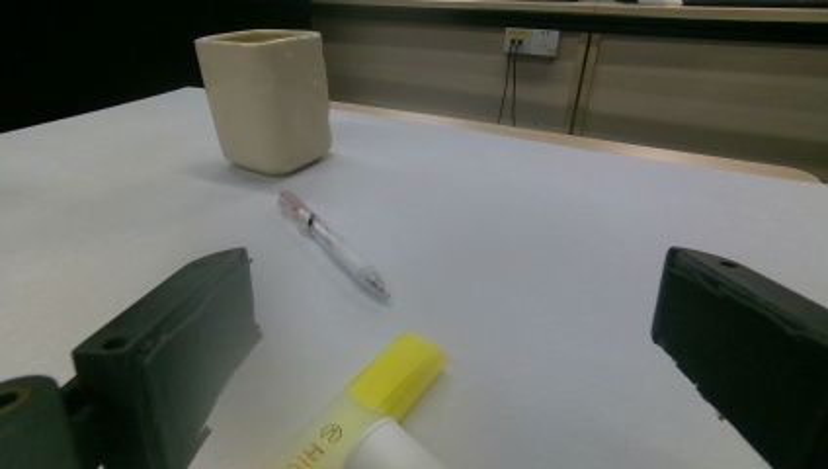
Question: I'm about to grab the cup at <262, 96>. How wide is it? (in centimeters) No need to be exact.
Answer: 10 cm wide.

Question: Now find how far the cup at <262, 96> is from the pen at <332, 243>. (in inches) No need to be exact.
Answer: Just about 6 in.

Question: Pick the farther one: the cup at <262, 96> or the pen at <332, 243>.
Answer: The cup is the farther one.

